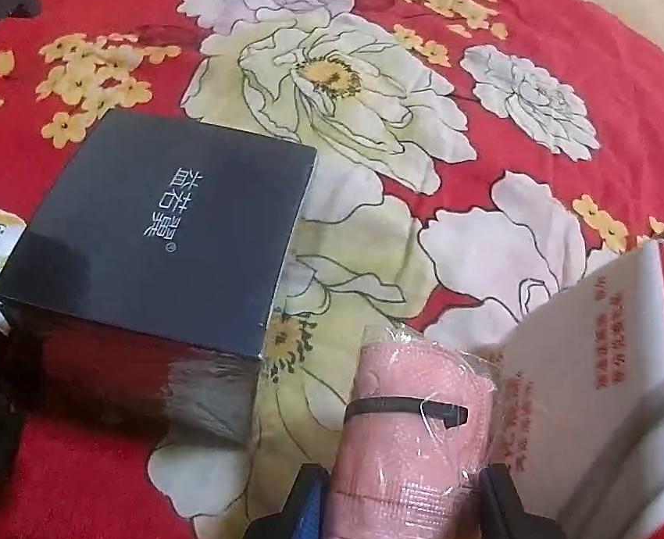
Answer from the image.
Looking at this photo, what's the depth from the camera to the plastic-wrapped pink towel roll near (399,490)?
9.7 cm
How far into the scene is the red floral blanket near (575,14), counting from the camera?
39.5 cm
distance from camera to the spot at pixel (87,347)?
11.0 cm
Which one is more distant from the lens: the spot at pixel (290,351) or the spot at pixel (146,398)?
the spot at pixel (290,351)
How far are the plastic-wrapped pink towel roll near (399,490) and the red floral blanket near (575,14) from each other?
48.6 cm
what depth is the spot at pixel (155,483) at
13.9 cm
